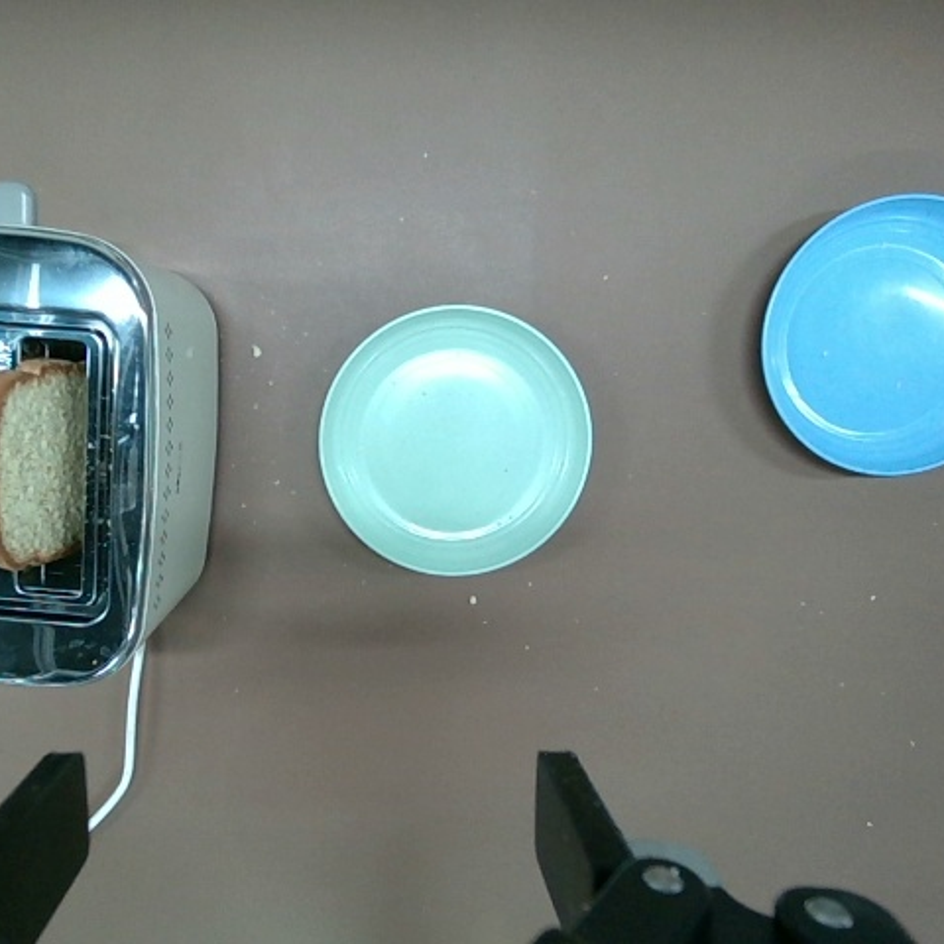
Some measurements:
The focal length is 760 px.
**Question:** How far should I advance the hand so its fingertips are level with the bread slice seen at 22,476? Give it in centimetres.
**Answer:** Approximately 21.8 cm

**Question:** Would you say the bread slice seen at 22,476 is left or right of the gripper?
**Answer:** Left

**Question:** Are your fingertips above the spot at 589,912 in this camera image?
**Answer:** Yes

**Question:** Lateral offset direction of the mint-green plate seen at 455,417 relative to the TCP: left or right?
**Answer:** Right

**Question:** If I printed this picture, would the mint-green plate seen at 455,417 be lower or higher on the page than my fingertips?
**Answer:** Higher

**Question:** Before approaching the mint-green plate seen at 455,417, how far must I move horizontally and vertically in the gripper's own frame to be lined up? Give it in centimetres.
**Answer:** 7.9 cm to the right and 7.3 cm up

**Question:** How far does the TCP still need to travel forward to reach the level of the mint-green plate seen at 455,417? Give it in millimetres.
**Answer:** Approximately 415 mm

